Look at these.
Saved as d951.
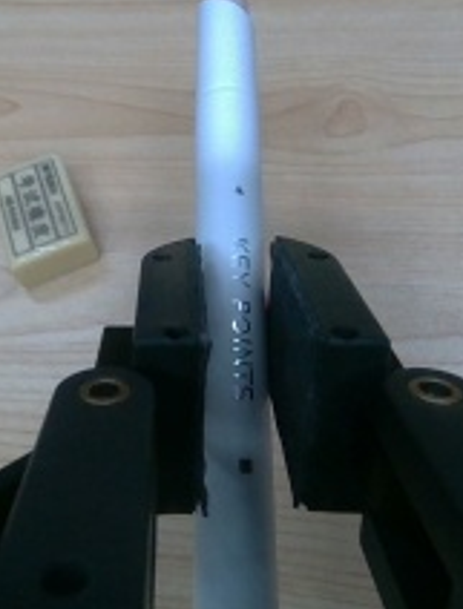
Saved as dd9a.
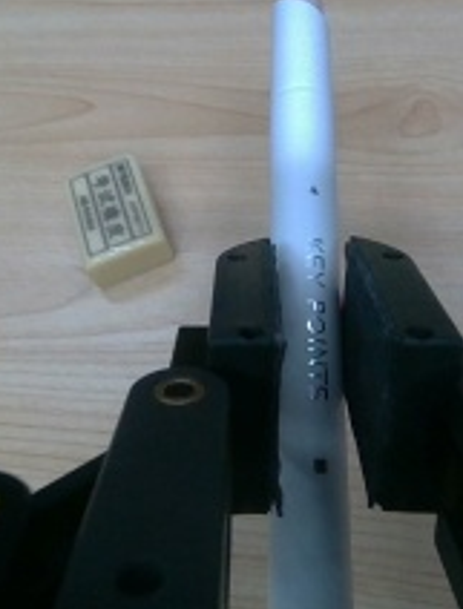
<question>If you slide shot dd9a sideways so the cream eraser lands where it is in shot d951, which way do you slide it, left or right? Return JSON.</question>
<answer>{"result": "left"}</answer>
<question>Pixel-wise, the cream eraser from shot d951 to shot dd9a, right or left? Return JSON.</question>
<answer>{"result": "right"}</answer>
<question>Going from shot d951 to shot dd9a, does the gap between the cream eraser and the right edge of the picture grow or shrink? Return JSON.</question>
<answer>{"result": "shrink"}</answer>
